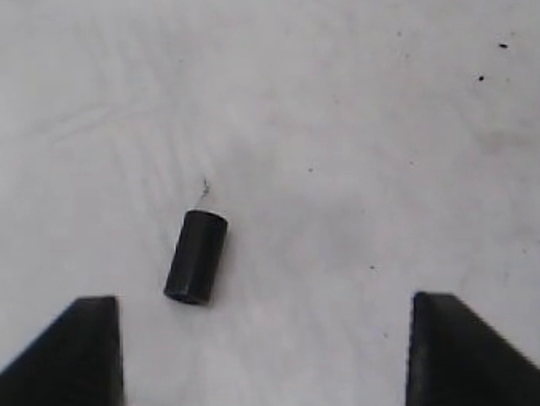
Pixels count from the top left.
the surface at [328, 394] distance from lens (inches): 12.1
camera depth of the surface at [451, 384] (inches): 3.9
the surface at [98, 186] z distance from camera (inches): 12.4
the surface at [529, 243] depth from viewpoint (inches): 13.5
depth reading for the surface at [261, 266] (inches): 12.5
